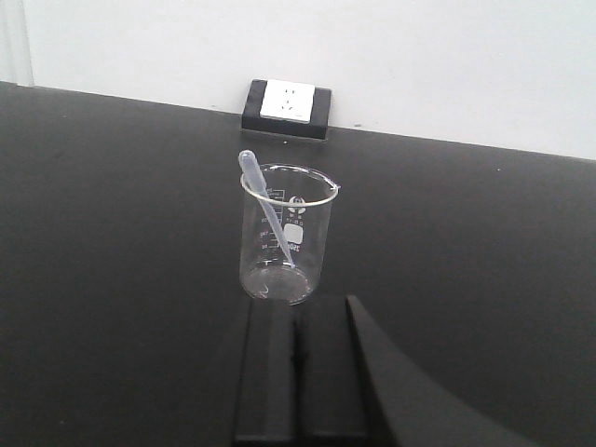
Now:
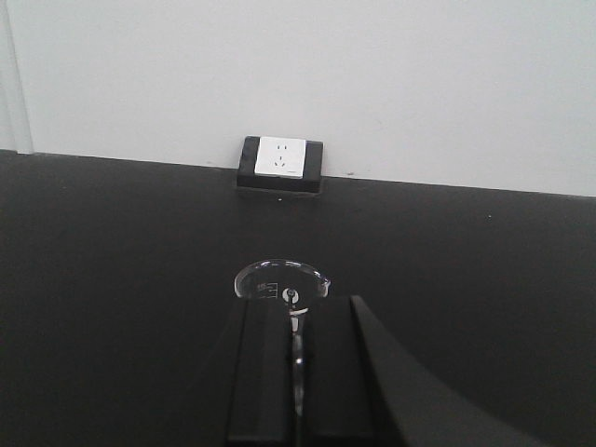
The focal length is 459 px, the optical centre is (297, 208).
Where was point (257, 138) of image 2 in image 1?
[264, 81]
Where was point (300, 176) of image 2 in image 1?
[307, 121]
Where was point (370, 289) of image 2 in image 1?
[376, 220]
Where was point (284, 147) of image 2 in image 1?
[292, 91]
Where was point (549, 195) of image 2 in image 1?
[557, 156]
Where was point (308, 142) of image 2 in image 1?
[317, 88]
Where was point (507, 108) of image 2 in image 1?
[521, 63]
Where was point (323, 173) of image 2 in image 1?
[330, 122]
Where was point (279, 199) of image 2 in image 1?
[285, 142]
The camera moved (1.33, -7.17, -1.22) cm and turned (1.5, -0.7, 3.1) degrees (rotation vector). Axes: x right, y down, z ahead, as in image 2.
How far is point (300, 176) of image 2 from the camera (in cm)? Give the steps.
Same point in image 1: (307, 121)
Lens distortion: small
With the camera's turn undone = (307, 121) rotated by (-1.5, 0.7, -3.1) degrees = (308, 133)
Disparity in y = 133 - 176 = -43 px
Pixels from centre = 133 - 208 = -75 px
Depth = (focal length * move down - pixels from centre * move ahead) / disparity = (459 * (-7.17) - (-75) * (-1.22)) / (-43) = (-3291.03 - 91.5) / (-43) = -3382.53 / (-43) = 78.7 cm
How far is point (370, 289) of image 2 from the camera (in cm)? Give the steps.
Same point in image 1: (376, 220)
Lens distortion: small
With the camera's turn undone = (376, 220) rotated by (-1.5, 0.7, -3.1) degrees = (383, 228)
Disparity in y = 228 - 289 = -61 px
Pixels from centre = 228 - 208 = 20 px
Depth = (focal length * move down - pixels from centre * move ahead) / disparity = (459 * (-7.17) - 20 * (-1.22)) / (-61) = (-3291.03 - (-24.4)) / (-61) = -3266.63 / (-61) = 53.6 cm
